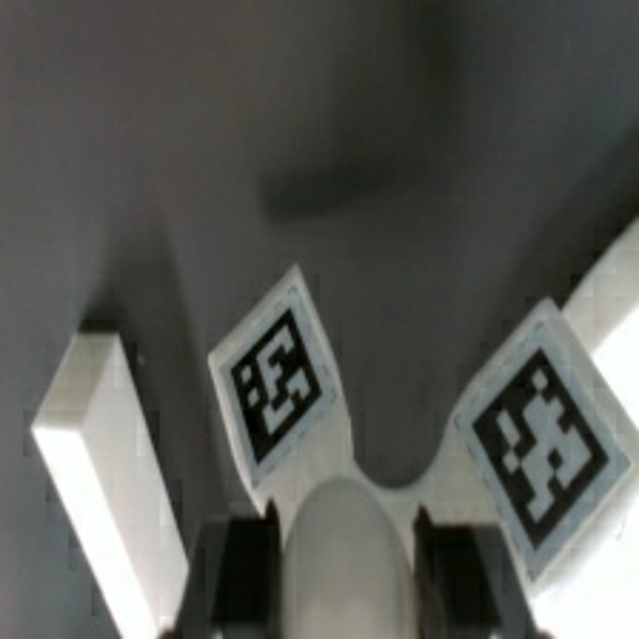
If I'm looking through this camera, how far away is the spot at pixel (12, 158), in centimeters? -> 16.0
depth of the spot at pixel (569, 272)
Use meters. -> 0.147
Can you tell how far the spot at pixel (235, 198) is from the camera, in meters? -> 0.154
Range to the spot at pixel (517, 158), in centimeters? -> 13.5
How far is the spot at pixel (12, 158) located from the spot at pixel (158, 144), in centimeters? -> 5.6
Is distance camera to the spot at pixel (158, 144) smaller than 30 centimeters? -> yes
